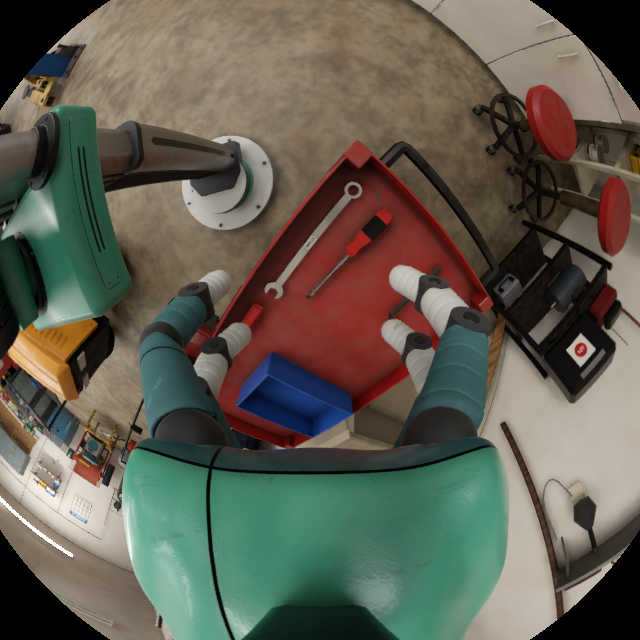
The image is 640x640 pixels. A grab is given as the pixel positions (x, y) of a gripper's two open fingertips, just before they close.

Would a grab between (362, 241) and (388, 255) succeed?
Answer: No

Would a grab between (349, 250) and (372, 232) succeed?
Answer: No

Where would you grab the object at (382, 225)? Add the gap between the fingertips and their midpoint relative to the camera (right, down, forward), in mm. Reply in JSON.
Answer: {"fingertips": [[348, 233], [372, 248]], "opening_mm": 49, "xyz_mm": [67, -130, 363]}

